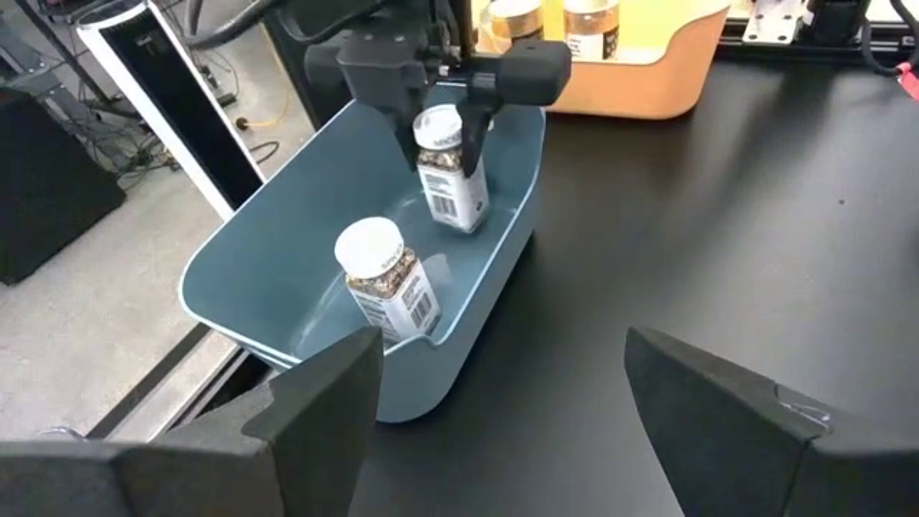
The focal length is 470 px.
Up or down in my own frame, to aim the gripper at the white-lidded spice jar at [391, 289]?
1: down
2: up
1: down
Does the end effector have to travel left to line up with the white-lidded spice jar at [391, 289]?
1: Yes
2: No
1: Yes
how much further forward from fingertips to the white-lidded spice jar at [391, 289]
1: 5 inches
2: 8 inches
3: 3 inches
2: 8 inches
